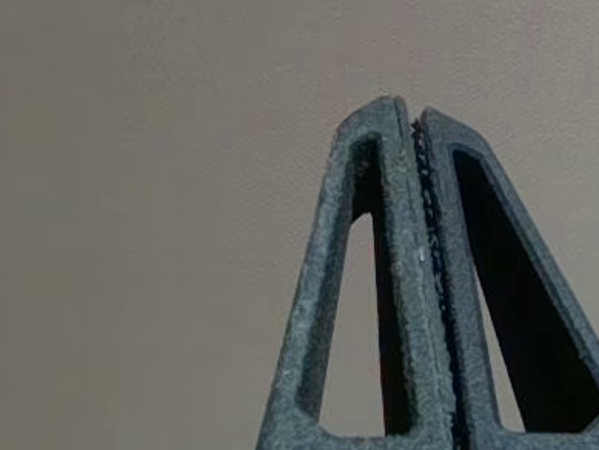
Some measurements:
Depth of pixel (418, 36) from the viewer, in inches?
The depth is 14.7 inches.

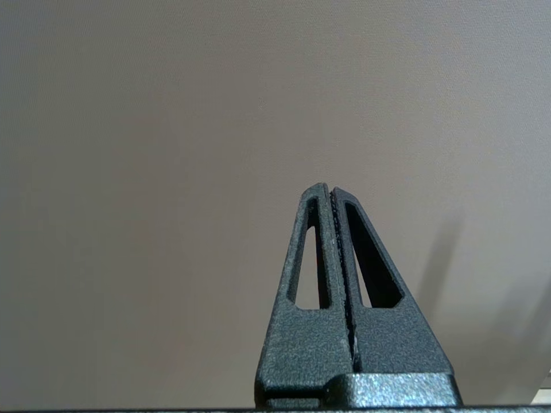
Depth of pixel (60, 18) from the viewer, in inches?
The depth is 12.8 inches.

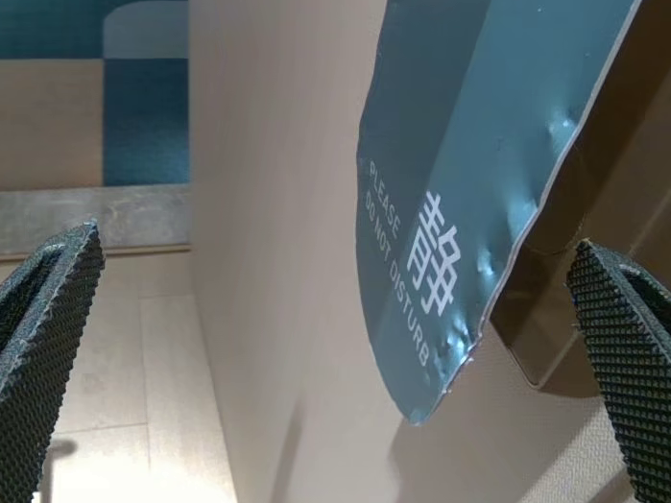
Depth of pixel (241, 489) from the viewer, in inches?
The depth is 37.5 inches.

